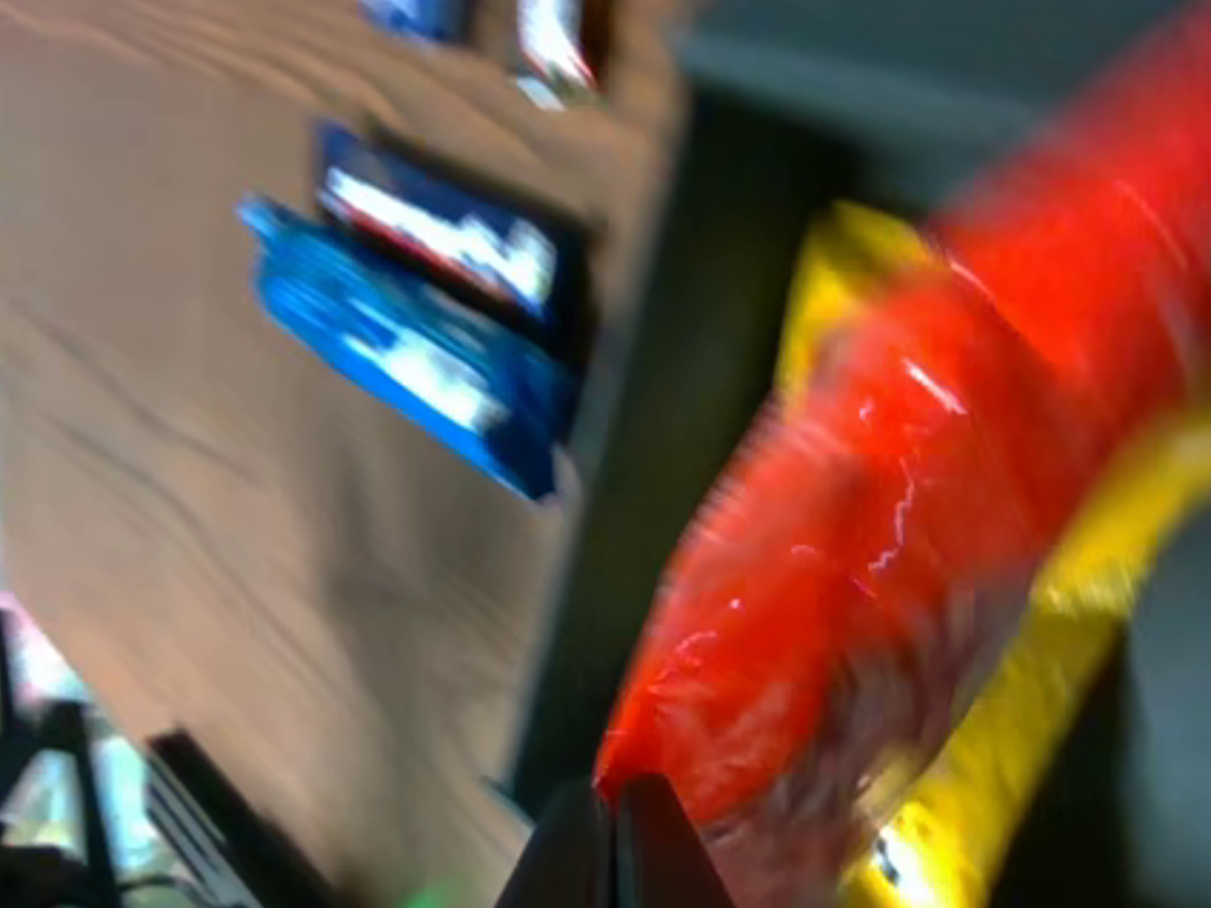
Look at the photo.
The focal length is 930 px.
How much jaw opening does the blue packet near (472, 381) require? Answer: Approx. 41 mm.
